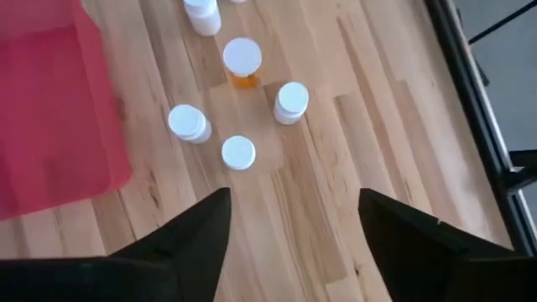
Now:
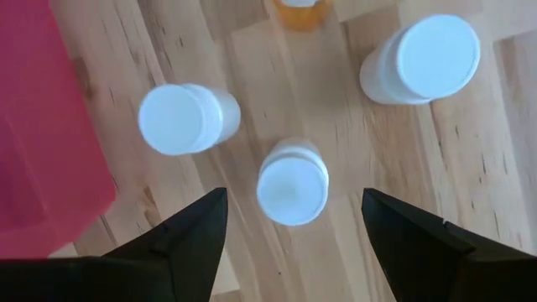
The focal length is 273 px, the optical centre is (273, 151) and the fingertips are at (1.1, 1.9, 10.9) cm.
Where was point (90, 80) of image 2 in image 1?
[124, 110]
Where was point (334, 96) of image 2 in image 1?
[261, 121]
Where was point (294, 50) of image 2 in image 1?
[240, 98]
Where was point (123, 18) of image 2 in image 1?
[149, 77]
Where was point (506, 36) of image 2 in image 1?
[335, 95]
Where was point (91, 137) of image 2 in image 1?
[122, 140]
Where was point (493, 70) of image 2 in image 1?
[333, 109]
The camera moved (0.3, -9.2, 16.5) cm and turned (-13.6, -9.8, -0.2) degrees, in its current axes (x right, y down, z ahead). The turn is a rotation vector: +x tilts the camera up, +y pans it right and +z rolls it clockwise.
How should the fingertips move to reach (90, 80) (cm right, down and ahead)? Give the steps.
In image 1: (124, 110)
Lens distortion: small
Corrected for the turn = (124, 110) rotated by (13.6, 9.8, 0.2) degrees = (173, 45)
Parallax in x = 173 - 90 = 83 px
Pixels from centre = 173 - 273 = -100 px
Depth = (focal length * move right - pixels from centre * move ahead) / parallax = (273 * 0.3 - (-100) * 16.5) / 83 = (81.9 - (-1650)) / 83 = 1731.9 / 83 = 20.9 cm
Right of the camera: about -14.3 cm
Down from the camera: about -5.4 cm
Offset = (right, down, depth) - fingertips = (-14.3, -5.4, 20.9) - (1.1, 1.9, 10.9) = (-15.4, -7.3, 10.0) cm
Between the fingers? no
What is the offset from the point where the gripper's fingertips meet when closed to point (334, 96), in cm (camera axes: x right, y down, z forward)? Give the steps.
In image 1: (261, 121)
Lens distortion: small
Corrected for the turn = (261, 121) rotated by (13.6, 9.8, 0.2) degrees = (309, 52)
Parallax in y = 52 - 96 = -44 px
Pixels from centre = 52 - 151 = -99 px
Depth = (focal length * move down - pixels from centre * move ahead) / parallax = (273 * (-9.2) - (-99) * 16.5) / (-44) = (-2511.6 - (-1633.5)) / (-44) = -878.1 / (-44) = 20.0 cm
Right of the camera = (x - centre x) * depth / focal length = (334 - 273) * 20.0 / 273 = 4.5 cm
Down from the camera = (y - centre y) * depth / focal length = (96 - 151) * 20.0 / 273 = -4.0 cm
Offset = (right, down, depth) - fingertips = (4.5, -4.0, 20.0) - (1.1, 1.9, 10.9) = (3.4, -5.9, 9.1) cm
Between the fingers? no
